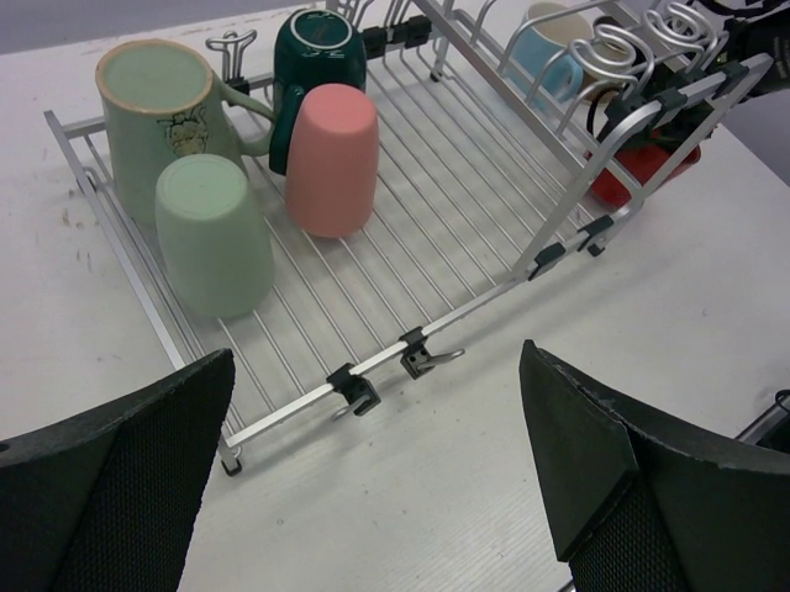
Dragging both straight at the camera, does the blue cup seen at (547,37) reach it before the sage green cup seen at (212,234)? no
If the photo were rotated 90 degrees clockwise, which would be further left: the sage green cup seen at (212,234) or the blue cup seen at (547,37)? the sage green cup
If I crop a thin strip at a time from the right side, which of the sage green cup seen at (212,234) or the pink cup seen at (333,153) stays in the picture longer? the sage green cup
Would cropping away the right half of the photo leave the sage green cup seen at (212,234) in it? yes
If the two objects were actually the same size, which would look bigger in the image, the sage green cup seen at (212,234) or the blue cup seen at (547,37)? the sage green cup
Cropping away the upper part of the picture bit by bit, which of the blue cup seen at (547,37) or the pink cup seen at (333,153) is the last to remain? the pink cup
